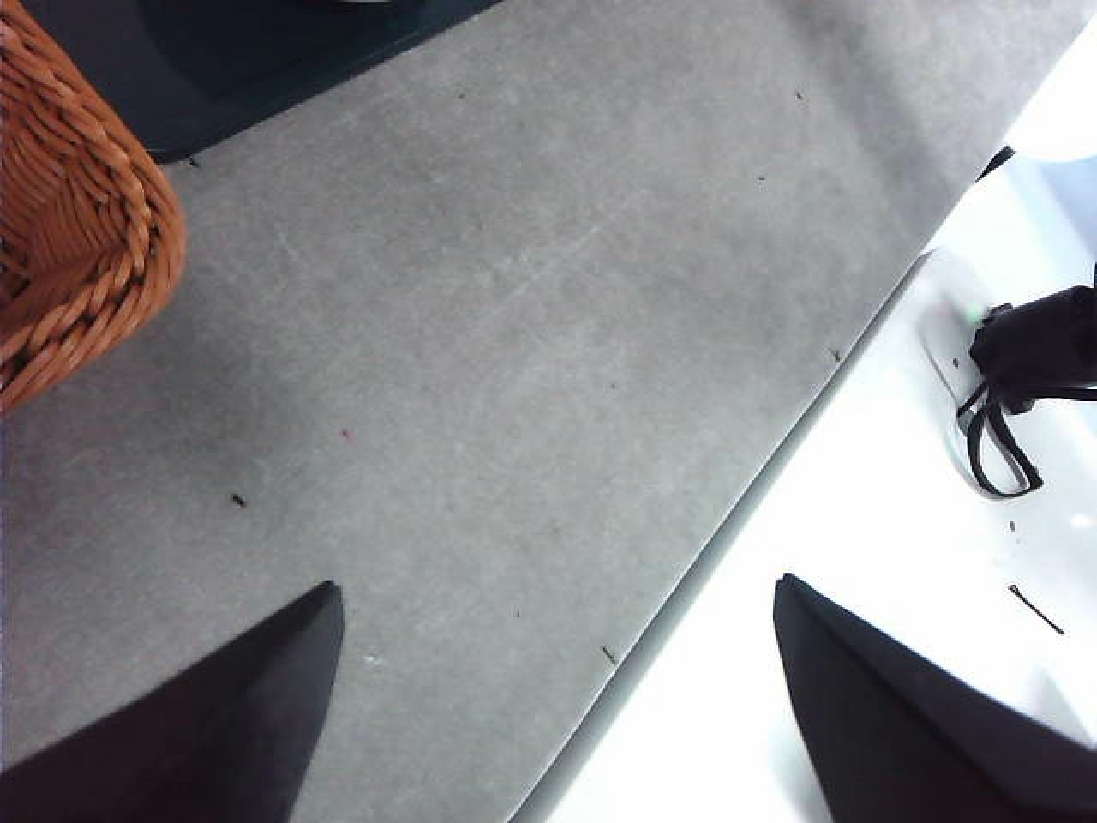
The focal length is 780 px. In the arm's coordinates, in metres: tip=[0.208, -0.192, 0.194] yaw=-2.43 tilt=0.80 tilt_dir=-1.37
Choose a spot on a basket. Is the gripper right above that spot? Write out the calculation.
Basket: pixel (93, 235)
Spot straight below the gripper: (338, 640)
Error right in the image ≈ -0.088 m
Error up in the image ≈ 0.105 m
Image right, in the arm's axes = (cos(yaw), sin(yaw)) = (cos(-2.43), sin(-2.43)) = (-0.757, -0.653)
Image up, in the arm's axes = (-sin(yaw), cos(yaw)) = (0.653, -0.757)
Move = error right × image right + error up × image up = -0.088 × (-0.757, -0.653) + 0.105 × (0.653, -0.757) = (0.135, -0.022) m
New position = tip + move = (0.208, -0.192) + (0.135, -0.022) = (0.343, -0.214) m
Length of the move = √(0.135² + (-0.022)²) = 0.137 m
Lined up (within 0.02 m)? 0.137 ≥ 0.02, so no
